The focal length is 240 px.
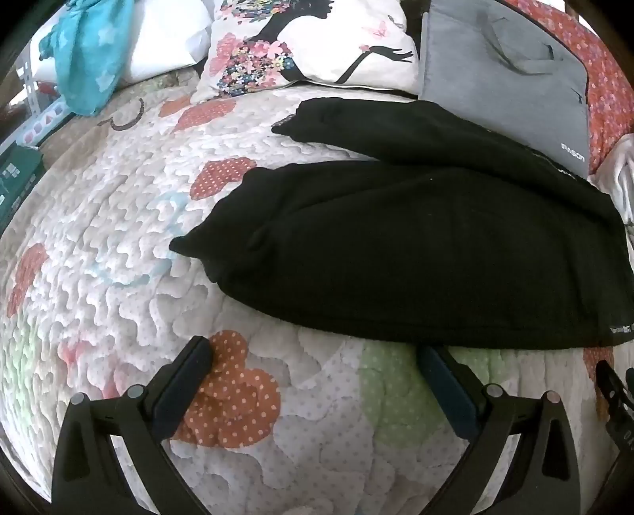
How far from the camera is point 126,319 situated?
0.355 feet

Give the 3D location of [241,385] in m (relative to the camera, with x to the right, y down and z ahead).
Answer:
(-0.033, 0.052, 0.094)

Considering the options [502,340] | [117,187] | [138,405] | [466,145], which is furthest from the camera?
[117,187]

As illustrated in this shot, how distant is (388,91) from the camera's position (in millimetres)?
291

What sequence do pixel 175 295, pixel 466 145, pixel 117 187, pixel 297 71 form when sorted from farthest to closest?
pixel 297 71, pixel 117 187, pixel 466 145, pixel 175 295

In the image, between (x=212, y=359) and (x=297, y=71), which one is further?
(x=297, y=71)

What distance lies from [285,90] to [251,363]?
0.36 metres

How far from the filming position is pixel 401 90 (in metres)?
0.28

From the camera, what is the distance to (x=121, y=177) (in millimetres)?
192

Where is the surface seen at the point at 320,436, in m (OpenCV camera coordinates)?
(0.002, 0.068, 0.081)

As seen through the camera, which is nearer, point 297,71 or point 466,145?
point 466,145

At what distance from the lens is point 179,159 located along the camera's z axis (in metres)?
0.21

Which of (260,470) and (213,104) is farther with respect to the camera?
(213,104)

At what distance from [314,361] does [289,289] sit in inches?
1.34

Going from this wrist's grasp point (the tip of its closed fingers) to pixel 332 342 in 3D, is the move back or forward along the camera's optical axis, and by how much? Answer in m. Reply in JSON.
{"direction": "back", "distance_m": 0.024}

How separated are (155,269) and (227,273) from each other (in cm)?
6.4

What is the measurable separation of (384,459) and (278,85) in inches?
16.54

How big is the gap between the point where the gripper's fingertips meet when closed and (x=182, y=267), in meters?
0.09

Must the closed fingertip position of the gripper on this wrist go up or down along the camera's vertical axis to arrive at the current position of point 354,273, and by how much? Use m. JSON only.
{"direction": "up", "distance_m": 0.032}

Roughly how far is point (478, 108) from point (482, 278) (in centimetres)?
32.1

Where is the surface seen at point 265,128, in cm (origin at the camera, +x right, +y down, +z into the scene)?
(-5.5, -15.2, 23.2)

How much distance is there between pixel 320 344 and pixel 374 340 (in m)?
0.03

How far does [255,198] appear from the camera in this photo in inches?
5.25

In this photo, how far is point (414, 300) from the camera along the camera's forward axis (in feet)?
0.33

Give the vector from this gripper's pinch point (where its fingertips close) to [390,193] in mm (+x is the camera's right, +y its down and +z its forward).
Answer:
(44, -78, 2)

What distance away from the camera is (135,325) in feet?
0.35

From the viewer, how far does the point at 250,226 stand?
12.2 centimetres
